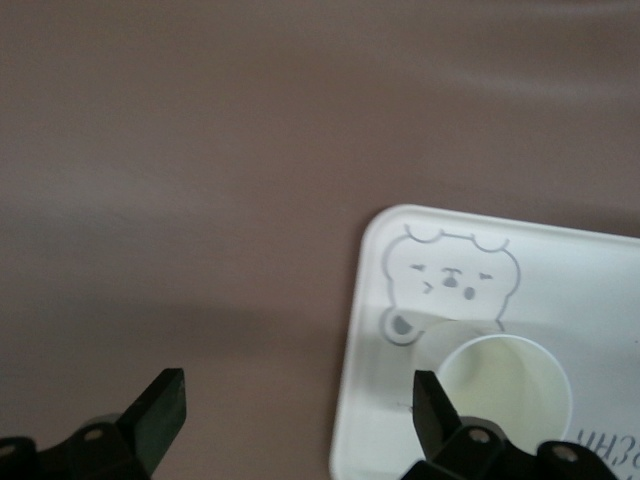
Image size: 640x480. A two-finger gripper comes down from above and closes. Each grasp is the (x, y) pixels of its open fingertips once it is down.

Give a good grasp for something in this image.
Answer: [[498, 383], [575, 378]]

